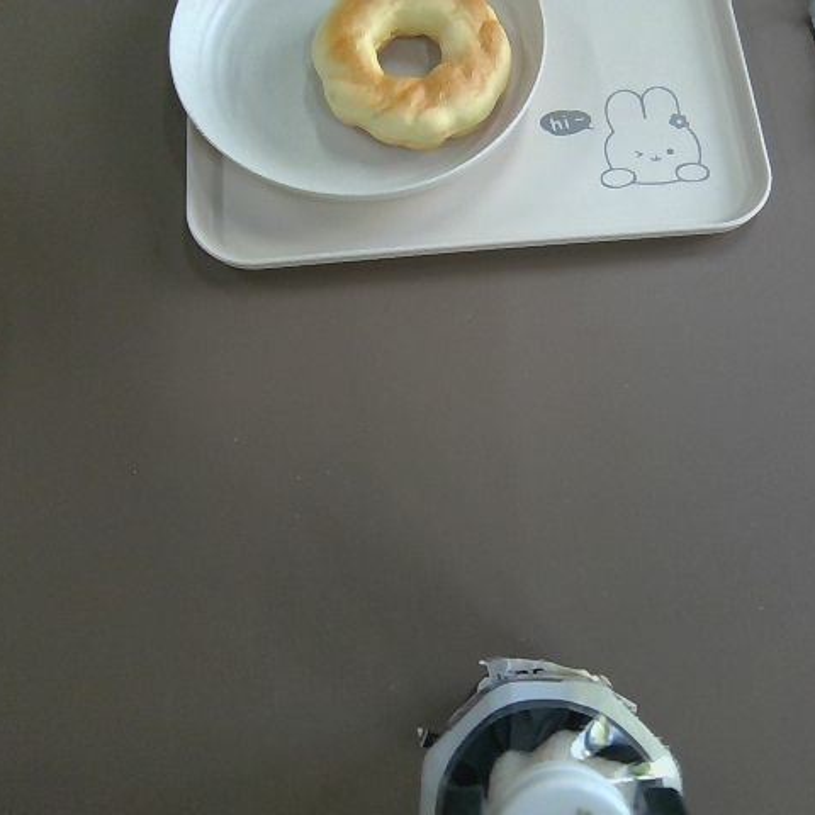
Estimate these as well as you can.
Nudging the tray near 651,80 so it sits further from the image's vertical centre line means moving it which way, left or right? right
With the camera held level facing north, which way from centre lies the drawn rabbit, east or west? east
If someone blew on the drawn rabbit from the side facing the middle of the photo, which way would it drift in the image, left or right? right
